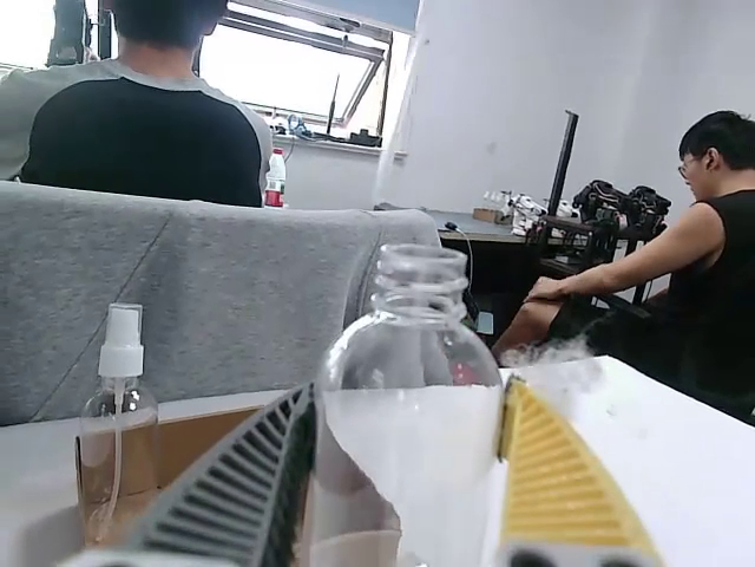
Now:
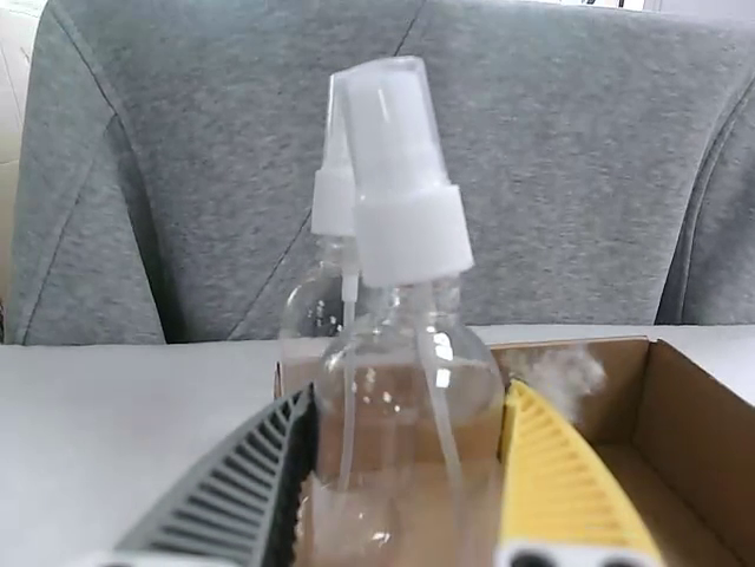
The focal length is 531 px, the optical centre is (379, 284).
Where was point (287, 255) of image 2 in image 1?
[78, 361]
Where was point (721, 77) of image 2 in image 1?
[351, 250]
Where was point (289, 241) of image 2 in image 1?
[79, 353]
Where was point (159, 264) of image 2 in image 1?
out of view
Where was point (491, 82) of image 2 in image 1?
[214, 257]
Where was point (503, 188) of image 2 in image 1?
[228, 313]
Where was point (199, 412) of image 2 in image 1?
[15, 477]
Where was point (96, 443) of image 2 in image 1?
out of view
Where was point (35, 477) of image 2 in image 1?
out of view
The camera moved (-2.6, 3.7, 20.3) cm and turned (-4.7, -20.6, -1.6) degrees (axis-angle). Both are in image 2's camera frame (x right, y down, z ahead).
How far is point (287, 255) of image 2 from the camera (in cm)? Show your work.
Same point in image 1: (78, 361)
Lens distortion: small
Without the rotation = (78, 361) rotated by (4.7, 20.6, 1.6) degrees = (296, 305)
Shift in y = 305 - 255 = 50 px
Pixels from centre = 305 - 284 = 21 px
Depth = (focal length × move down - pixels from centre × move ahead) / shift = (531 × 3.7 - 21 × 20.3) / 50 = (1964.7 - 426.3) / 50 = 1538.4 / 50 = 30.8 cm
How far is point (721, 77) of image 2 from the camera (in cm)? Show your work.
Same point in image 1: (351, 250)
Lens distortion: small
Without the rotation = (351, 250) rotated by (4.7, 20.6, 1.6) degrees = (550, 205)
Shift in x = 550 - 721 = -171 px
Pixels from centre = 550 - 379 = 171 px
Depth = (focal length × move right - pixels from centre × move ahead) / shift = (531 × (-2.6) - 171 × 20.3) / (-171) = (-1380.6 - 3471.3) / (-171) = -4851.9 / (-171) = 28.4 cm
